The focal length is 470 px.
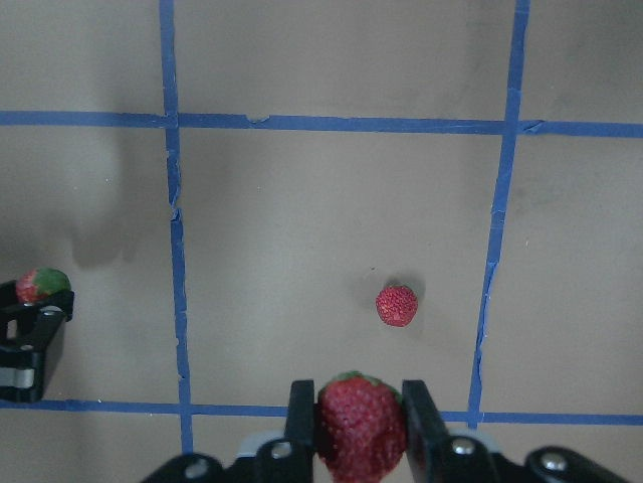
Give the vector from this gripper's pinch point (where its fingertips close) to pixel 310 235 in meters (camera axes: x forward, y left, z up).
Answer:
(0.195, 0.021, 0.063)

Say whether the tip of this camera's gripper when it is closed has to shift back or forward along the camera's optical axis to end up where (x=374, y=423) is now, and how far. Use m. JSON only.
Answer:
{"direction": "back", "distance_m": 0.025}

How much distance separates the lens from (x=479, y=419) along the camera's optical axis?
1.290 feet

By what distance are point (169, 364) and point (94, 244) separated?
113mm

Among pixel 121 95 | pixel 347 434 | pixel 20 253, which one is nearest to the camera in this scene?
pixel 347 434

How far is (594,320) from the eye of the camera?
370mm

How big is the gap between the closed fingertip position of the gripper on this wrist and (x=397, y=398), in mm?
22

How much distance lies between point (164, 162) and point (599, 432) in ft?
1.37

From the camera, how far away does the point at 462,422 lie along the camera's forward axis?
1.294 feet

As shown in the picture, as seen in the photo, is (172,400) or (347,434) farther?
(172,400)

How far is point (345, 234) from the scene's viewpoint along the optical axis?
13.99 inches

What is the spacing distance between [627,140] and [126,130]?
36.2 centimetres

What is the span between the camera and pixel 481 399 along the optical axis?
1.276 feet

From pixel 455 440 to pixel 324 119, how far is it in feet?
0.85

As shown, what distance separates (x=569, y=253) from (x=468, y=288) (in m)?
0.08

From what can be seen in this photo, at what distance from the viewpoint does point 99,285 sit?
0.37 m

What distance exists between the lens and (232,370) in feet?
1.26

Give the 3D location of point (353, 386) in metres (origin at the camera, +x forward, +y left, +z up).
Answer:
(0.143, -0.009, -0.044)

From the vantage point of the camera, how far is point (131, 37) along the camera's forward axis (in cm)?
32.2

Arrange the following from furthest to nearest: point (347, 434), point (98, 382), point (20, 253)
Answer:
point (98, 382), point (20, 253), point (347, 434)

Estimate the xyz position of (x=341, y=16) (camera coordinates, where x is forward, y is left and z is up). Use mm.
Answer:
(317, -12, 154)

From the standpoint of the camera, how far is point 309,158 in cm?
34.1

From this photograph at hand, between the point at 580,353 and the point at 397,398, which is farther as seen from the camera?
the point at 580,353

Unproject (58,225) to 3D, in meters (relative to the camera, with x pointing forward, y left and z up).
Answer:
(0.355, 0.202, 0.013)

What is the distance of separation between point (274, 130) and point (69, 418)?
30.0 cm

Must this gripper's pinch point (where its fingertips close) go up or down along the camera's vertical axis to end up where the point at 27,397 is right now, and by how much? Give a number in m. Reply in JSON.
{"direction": "down", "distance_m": 0.023}
